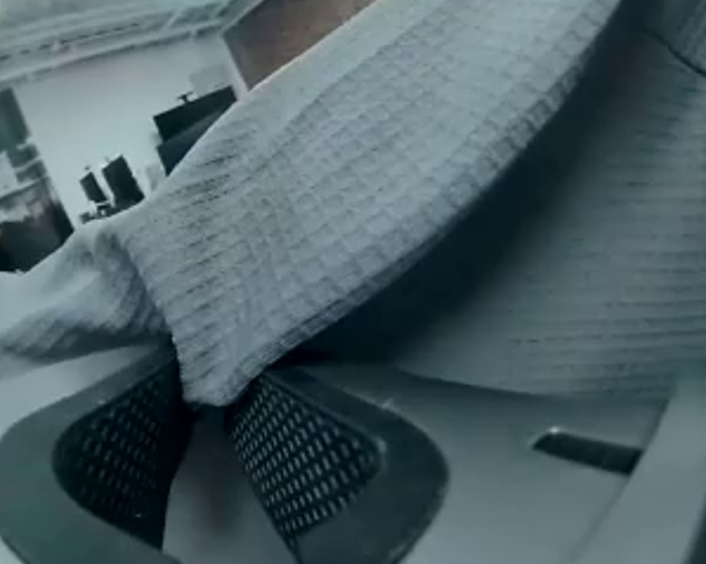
The range from the camera to the surface at <301, 34> is 372 centimetres.
From the viewpoint of this photo, the surface at <22, 50> is 200 centimetres away.
From where the picture was taken, the surface at <31, 145> is about 261 centimetres away.
In this image, the depth of the surface at <190, 60> is roughly 381 centimetres.
From where the picture was taken, the surface at <74, 76> is about 271 centimetres away.
The depth of the surface at <50, 97> is 257 centimetres.
The photo places the surface at <140, 159> at a depth of 354 centimetres.
